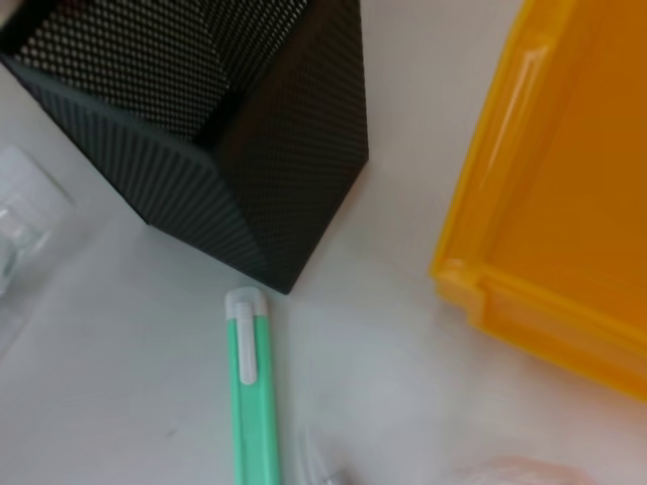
In this picture, how far from the camera is the point at (x=237, y=408)? No need to be exact. Answer in a sentence. -> The camera's distance to the point at (x=237, y=408) comes out to 9 in.
Compared with the point at (x=35, y=116), is the point at (x=374, y=362) farther from the camera? (yes/no) -> no
Range to the point at (x=191, y=401)? No need to be exact. Use a full sentence. -> The distance between the lens and the point at (x=191, y=401) is 9 in.
Which is nearer to us in this shot, the point at (x=560, y=401) or the point at (x=65, y=79)? Use a full sentence. -> Checking the point at (x=560, y=401) against the point at (x=65, y=79), the one with less depth is the point at (x=65, y=79).
Could you estimate how far the point at (x=298, y=392) is from the camera? No need to be exact. Use a full sentence. -> The distance between the lens and the point at (x=298, y=392) is 9 in.
Using depth, how far is the point at (x=374, y=362) from the point at (x=35, y=116)? No need to be exact. Use a full sentence. -> Going straight from the point at (x=374, y=362) to the point at (x=35, y=116) covers 8 in.
